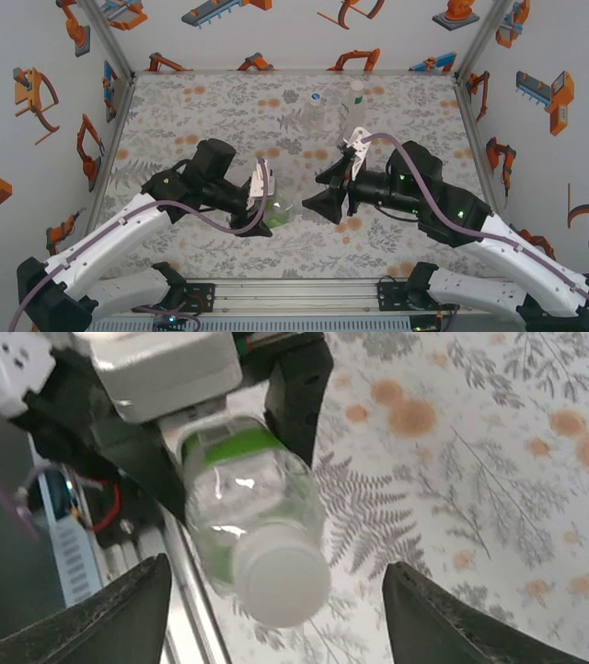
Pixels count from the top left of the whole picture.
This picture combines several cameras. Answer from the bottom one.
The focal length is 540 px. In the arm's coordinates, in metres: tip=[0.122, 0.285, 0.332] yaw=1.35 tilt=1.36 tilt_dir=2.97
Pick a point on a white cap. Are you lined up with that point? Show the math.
White cap: at (283, 581)
Going straight down, the gripper lands at: (300, 608)
Gap right in the picture: about -0.005 m
Gap up in the picture: about 0.007 m
Picture right, in the arm's axes = (cos(yaw), sin(yaw)) = (cos(1.35), sin(1.35)) = (0.219, 0.976)
Picture up, in the arm's axes = (-sin(yaw), cos(yaw)) = (-0.976, 0.219)
Move = gap right * picture right + gap up * picture up = -0.005 * (0.219, 0.976) + 0.007 * (-0.976, 0.219) = (-0.008, -0.003) m
Target = tip + move = (0.122, 0.285) + (-0.008, -0.003) = (0.114, 0.282) m
Length of the move = sqrt((-0.008)^2 + (-0.003)^2) = 0.009 m
Lined up (within 0.02 m)? 0.009 < 0.02, so yes
